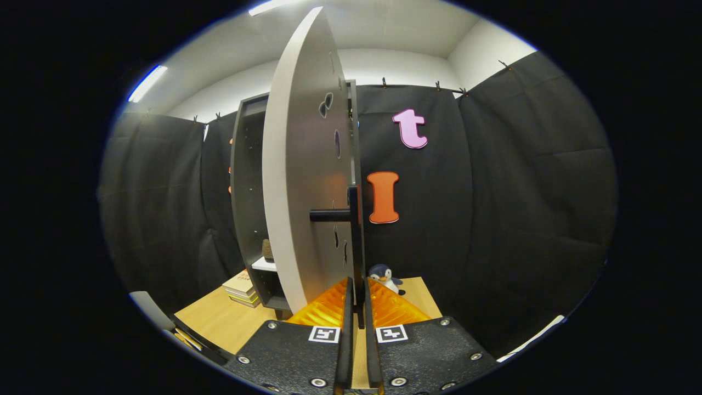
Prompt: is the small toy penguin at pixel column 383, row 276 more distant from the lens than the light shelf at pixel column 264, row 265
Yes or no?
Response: yes

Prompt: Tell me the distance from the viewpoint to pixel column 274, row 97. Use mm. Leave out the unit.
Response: 89

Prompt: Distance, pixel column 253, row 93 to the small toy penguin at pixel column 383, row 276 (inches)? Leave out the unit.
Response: 63.2

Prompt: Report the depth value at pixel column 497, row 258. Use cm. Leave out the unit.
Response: 72.5

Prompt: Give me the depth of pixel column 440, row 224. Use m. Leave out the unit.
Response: 0.866

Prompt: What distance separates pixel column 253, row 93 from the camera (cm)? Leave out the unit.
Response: 95.4

